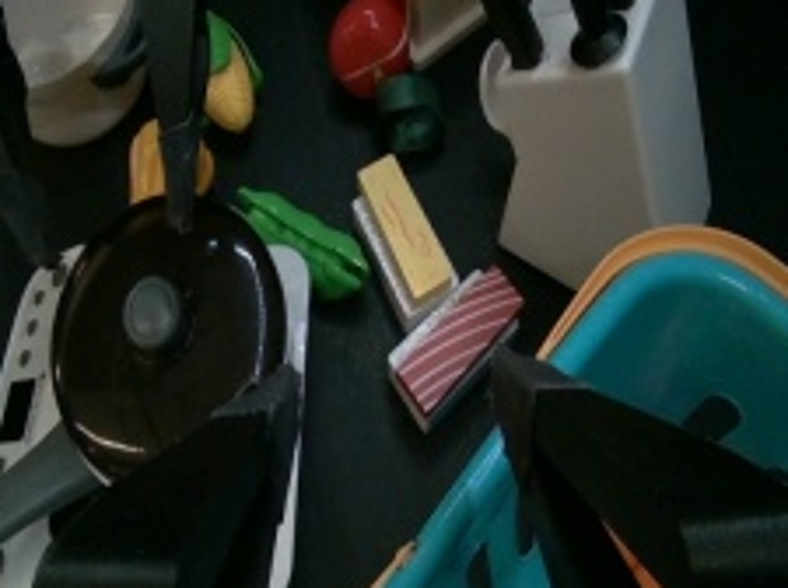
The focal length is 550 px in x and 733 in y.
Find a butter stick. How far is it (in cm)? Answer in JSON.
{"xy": [397, 215], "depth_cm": 34.9}
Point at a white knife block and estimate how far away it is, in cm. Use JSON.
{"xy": [611, 152], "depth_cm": 26.7}
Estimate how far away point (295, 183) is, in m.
0.40
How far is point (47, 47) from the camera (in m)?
0.41
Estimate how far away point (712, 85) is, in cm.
40.5
